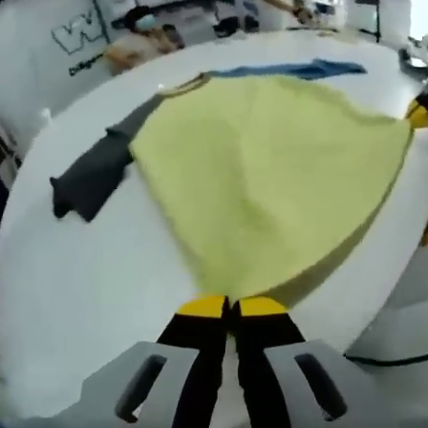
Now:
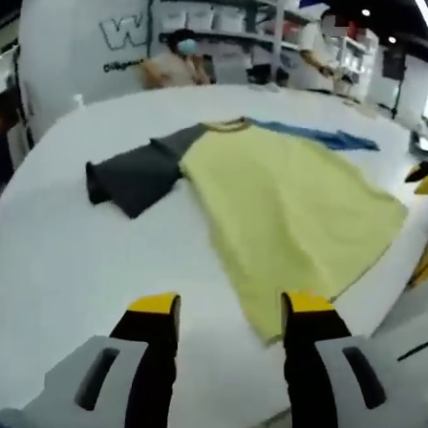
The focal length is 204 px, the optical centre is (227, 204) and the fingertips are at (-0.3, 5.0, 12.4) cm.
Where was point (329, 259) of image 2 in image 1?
[310, 218]
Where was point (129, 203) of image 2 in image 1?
[84, 208]
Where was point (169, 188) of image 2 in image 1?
[120, 177]
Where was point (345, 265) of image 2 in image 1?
[334, 221]
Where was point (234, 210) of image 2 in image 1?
[185, 183]
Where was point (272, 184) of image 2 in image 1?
[233, 141]
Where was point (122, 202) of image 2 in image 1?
[80, 207]
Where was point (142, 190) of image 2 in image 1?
[92, 190]
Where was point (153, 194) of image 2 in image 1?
[106, 189]
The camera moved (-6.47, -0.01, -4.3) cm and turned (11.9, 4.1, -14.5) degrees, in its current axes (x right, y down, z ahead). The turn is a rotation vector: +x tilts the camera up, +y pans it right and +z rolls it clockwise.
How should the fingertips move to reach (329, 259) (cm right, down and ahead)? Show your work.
Same point in image 1: (310, 218)
Lens distortion: too large to triangulate
Depth by eye ≈ 20.0 cm
Right of the camera ≈ 11.2 cm
Down from the camera ≈ 6.0 cm
Offset = (right, down, depth) − fingertips = (11.2, 6.0, 20.0) − (-0.3, 5.0, 12.4) = (11.5, 1.0, 7.6) cm
Would closing now pinch that exact spot? no
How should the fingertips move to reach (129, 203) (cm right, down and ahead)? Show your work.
Same point in image 1: (84, 208)
Lens distortion: too large to triangulate
Depth by eye ≈ 24.3 cm
Right of the camera ≈ -12.8 cm
Down from the camera ≈ -0.1 cm
Offset = (right, down, depth) − fingertips = (-12.8, -0.1, 24.3) − (-0.3, 5.0, 12.4) = (-12.5, -5.1, 11.9) cm
Would closing now pinch that exact spot? no
